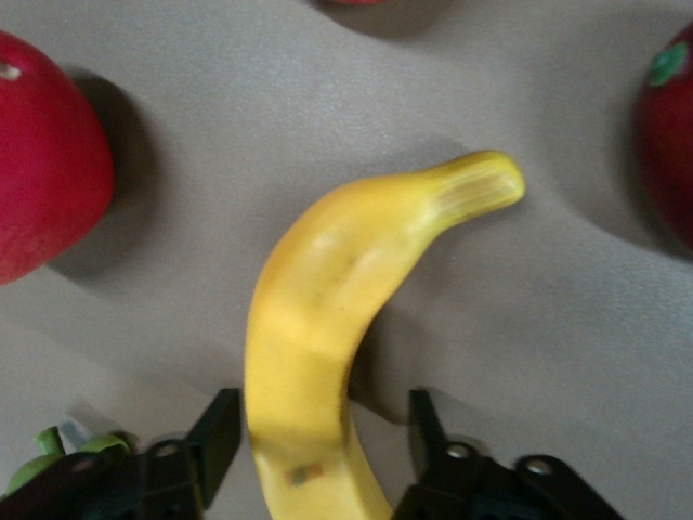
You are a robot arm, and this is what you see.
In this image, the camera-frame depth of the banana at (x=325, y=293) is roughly 12.0 cm.
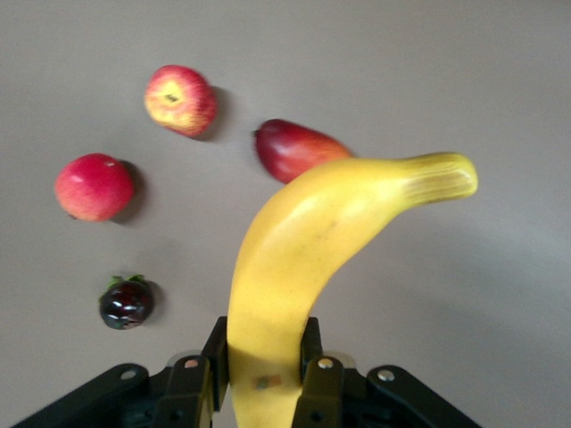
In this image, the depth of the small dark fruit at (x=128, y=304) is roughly 40.4 cm.
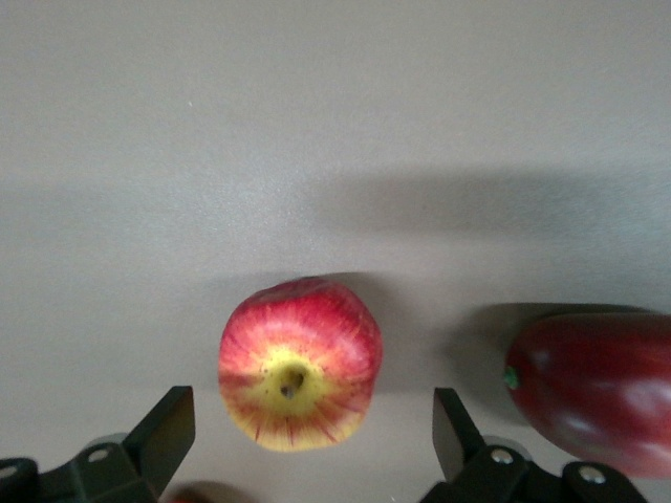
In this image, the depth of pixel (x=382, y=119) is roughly 19.8 cm.
